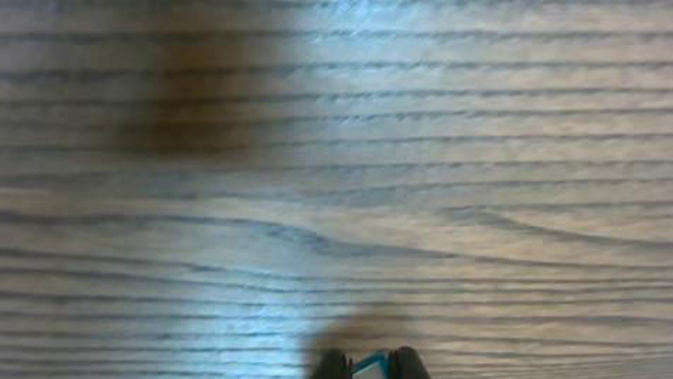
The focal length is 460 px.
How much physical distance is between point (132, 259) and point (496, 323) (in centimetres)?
11.5

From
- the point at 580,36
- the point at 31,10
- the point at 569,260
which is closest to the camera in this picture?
the point at 31,10

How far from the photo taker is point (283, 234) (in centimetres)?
12.9

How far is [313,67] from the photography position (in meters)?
0.117

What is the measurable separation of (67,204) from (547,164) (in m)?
0.133

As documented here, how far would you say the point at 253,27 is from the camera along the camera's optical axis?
0.369 feet

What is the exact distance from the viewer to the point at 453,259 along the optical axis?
14.0 centimetres

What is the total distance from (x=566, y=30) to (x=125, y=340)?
151 millimetres

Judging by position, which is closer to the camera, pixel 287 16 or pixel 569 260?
pixel 287 16

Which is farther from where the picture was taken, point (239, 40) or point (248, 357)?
point (248, 357)

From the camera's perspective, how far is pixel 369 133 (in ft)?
0.409

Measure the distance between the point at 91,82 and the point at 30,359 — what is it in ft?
0.258

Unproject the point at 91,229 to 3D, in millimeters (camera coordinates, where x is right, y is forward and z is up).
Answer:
(-63, 120, -10)

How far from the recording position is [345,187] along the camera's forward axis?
0.128 metres

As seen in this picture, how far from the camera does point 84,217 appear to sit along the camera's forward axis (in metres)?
0.119

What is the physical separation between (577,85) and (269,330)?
4.56 inches

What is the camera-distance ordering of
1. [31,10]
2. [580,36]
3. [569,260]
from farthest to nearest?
[569,260] > [580,36] > [31,10]

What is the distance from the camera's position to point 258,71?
116 mm

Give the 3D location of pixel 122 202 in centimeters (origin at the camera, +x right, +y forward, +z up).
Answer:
(-5.4, 12.0, -0.4)

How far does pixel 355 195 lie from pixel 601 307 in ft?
0.334

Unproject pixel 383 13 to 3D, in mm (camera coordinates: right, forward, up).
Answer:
(12, 116, 44)

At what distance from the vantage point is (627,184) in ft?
0.469
